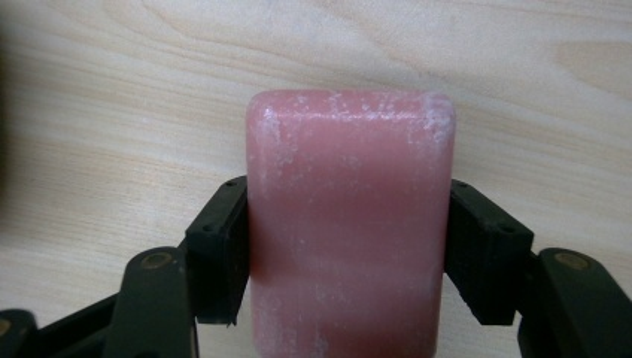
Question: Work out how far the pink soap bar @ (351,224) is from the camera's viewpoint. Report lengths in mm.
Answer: It's roughly 69 mm from the lens.

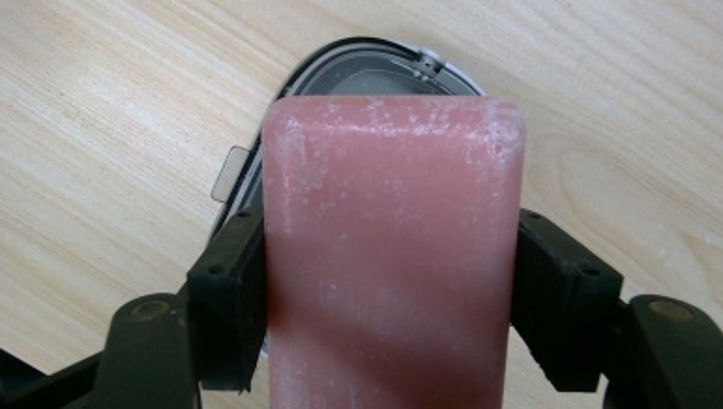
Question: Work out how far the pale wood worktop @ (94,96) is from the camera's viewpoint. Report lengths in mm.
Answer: It's roughly 200 mm from the lens.

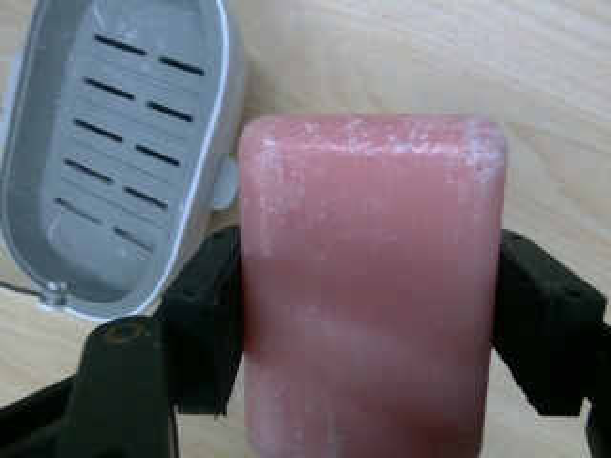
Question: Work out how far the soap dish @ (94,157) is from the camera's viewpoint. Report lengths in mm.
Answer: It's roughly 161 mm from the lens.

